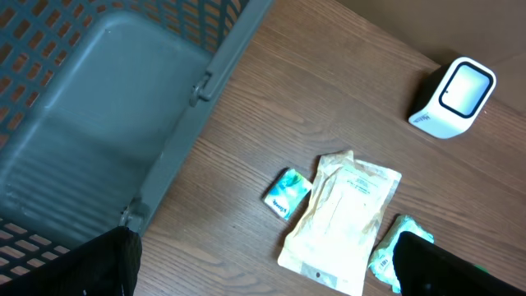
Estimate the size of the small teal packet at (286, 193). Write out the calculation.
True size ≈ 7.3 cm
Opposite edges: (274, 211), (300, 175)
Apparent size = sqrt((300 - 274)^2 + (211 - 175)^2) = 44 px
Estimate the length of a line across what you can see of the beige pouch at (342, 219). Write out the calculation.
True size ≈ 12.5 cm
Opposite edges: (308, 206), (376, 233)
Apparent size = sqrt((376 - 308)^2 + (233 - 206)^2) = 73 px
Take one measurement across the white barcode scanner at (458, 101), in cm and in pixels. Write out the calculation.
True size ≈ 10.8 cm
Opposite edges: (425, 80), (478, 113)
Apparent size = sqrt((478 - 425)^2 + (113 - 80)^2) = 62 px
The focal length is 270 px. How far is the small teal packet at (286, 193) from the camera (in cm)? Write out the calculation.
Distance from the camera = focal length * true size / apparent size = 270 * 7.3 / 44 = 44.8 cm
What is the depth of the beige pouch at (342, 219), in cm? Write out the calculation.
Distance from the camera = focal length * true size / apparent size = 270 * 12.5 / 73 = 46.2 cm
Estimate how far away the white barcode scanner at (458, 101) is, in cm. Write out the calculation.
Distance from the camera = focal length * true size / apparent size = 270 * 10.8 / 62 = 47.0 cm
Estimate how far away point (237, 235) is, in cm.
44.8
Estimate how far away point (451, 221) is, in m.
0.506
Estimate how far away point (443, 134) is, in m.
0.501
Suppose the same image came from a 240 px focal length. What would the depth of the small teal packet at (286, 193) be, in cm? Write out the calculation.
Distance from the camera = focal length * true size / apparent size = 240 * 7.3 / 44 = 39.8 cm
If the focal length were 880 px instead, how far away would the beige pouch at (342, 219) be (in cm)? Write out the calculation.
Distance from the camera = focal length * true size / apparent size = 880 * 12.5 / 73 = 150.7 cm
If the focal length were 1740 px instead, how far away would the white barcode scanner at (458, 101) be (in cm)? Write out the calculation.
Distance from the camera = focal length * true size / apparent size = 1740 * 10.8 / 62 = 303.1 cm
